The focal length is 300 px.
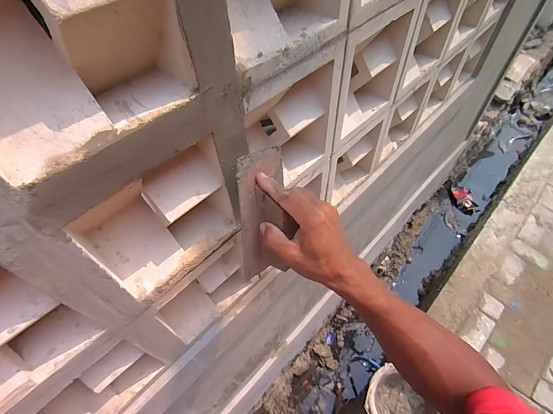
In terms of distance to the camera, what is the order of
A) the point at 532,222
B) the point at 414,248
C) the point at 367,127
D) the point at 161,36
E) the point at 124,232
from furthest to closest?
1. the point at 414,248
2. the point at 532,222
3. the point at 367,127
4. the point at 124,232
5. the point at 161,36

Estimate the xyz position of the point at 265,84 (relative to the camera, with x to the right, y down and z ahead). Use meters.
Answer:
(-0.013, -0.132, 0.320)

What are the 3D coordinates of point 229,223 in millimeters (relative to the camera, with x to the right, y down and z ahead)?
(-68, 24, 420)

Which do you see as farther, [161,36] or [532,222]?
[532,222]

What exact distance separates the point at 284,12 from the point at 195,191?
0.814ft

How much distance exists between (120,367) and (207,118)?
37.2 cm

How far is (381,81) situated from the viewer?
1.770ft

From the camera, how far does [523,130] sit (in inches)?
88.68

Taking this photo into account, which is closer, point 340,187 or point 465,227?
point 340,187

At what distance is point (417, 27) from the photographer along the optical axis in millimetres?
504

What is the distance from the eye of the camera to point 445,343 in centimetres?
33.1

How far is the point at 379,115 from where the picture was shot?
0.591 metres

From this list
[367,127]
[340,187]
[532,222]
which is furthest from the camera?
[532,222]

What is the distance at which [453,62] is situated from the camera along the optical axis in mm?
794

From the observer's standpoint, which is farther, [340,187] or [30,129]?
[340,187]

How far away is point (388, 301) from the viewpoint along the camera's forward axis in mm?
329

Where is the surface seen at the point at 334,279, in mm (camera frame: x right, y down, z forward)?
(62, 78, 321)

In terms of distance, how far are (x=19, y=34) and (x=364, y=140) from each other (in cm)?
57.6

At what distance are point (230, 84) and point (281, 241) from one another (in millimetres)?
169

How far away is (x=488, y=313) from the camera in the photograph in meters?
1.292

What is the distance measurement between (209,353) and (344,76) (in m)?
0.535

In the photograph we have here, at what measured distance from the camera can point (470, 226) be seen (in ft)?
6.182

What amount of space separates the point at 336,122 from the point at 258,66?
8.28 inches
